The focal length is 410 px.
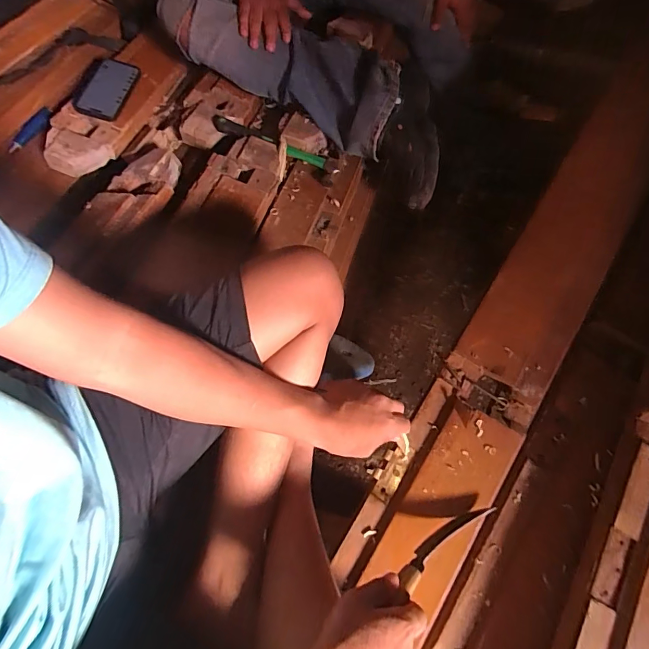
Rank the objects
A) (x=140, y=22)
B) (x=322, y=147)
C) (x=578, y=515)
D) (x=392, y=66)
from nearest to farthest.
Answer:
(x=578, y=515), (x=392, y=66), (x=322, y=147), (x=140, y=22)

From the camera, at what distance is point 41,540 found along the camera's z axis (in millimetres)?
332

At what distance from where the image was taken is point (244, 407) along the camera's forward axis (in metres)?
0.410

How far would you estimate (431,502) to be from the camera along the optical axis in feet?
1.756

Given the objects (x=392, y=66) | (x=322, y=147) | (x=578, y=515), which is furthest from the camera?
(x=322, y=147)

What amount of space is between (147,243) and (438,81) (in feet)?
2.604

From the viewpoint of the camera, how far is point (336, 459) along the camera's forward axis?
0.876 meters

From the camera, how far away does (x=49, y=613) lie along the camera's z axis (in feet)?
1.075

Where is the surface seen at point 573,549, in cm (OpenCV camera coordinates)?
(30.8, 27.2, 52.1)

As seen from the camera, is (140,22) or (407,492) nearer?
(407,492)

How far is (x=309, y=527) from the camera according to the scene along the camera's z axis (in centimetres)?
49.9

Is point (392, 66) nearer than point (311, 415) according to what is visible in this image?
No

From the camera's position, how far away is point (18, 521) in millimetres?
327

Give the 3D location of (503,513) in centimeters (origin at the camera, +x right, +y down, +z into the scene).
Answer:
(23.5, 24.1, 55.0)

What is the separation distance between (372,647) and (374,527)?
0.186 metres

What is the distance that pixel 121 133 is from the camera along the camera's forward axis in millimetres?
840

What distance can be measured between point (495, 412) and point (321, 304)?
0.287 m

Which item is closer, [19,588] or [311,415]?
[19,588]

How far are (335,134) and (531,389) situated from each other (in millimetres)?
563

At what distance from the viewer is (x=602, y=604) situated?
0.466m

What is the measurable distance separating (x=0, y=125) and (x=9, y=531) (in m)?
0.887

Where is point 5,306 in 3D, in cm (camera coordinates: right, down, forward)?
(-21.1, -1.4, 28.1)

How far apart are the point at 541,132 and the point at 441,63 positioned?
630 mm
